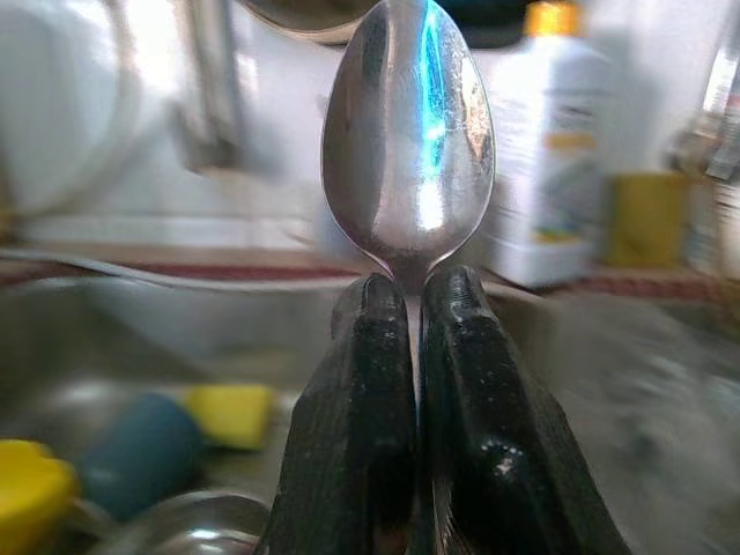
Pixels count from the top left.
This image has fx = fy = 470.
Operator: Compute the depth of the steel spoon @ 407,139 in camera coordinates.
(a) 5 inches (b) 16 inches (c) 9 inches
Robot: (a) 5 inches
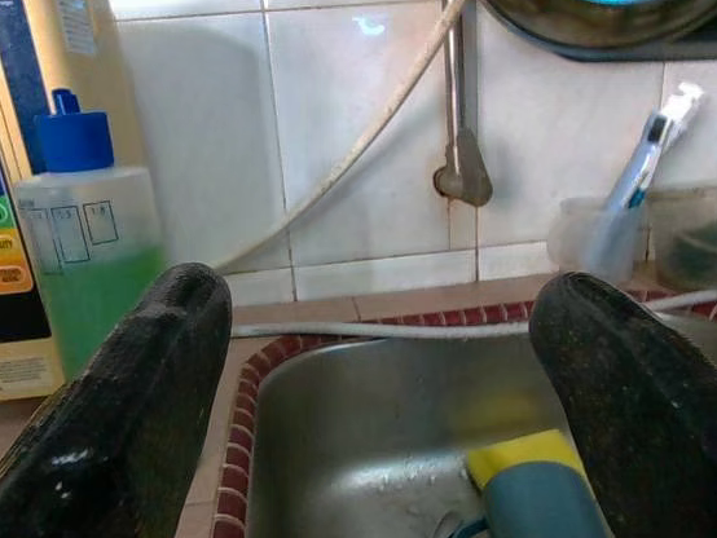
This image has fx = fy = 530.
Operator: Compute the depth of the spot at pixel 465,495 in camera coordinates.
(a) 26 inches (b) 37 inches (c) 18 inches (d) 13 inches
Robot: (c) 18 inches
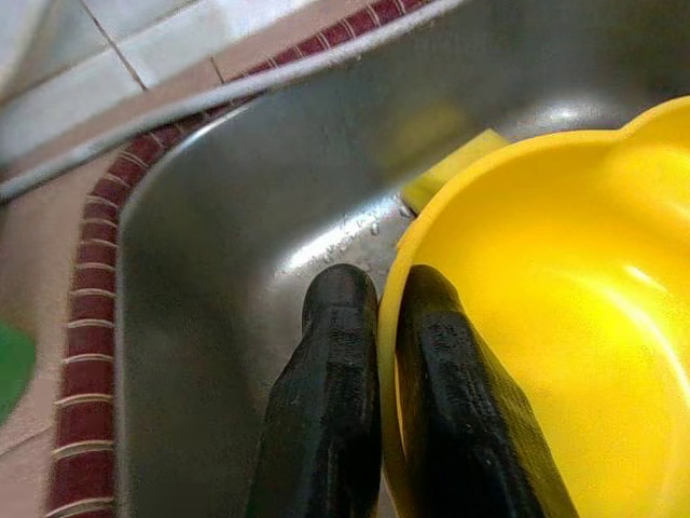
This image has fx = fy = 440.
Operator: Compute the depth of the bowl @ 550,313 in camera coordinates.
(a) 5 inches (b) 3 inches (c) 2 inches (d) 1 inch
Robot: (a) 5 inches
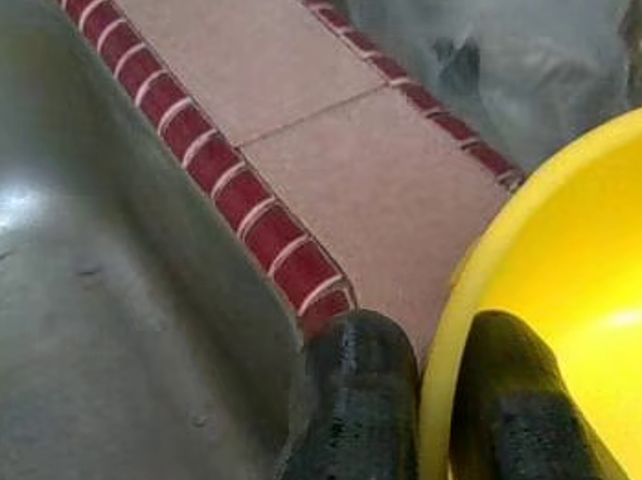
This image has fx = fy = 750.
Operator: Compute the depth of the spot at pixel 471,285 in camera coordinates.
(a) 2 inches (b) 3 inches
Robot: (b) 3 inches
